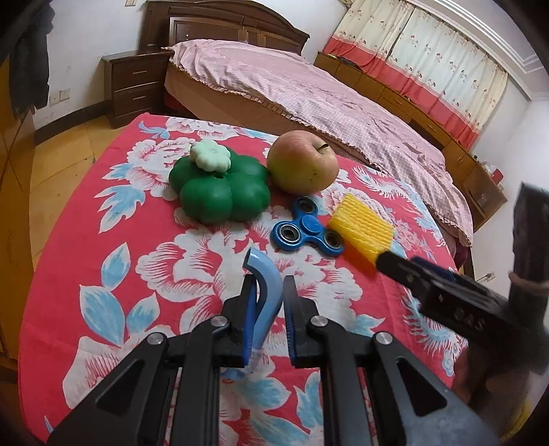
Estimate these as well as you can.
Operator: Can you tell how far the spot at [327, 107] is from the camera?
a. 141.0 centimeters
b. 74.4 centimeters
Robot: b.
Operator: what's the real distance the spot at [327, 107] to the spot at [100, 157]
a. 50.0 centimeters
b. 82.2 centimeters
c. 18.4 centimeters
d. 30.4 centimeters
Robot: b.
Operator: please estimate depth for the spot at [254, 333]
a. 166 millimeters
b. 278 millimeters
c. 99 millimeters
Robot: c.
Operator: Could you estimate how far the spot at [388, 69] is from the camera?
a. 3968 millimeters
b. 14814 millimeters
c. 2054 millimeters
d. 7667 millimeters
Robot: c.
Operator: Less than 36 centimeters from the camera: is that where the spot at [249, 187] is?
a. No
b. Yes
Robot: b.
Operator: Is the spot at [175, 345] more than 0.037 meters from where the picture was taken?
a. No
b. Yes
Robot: b.
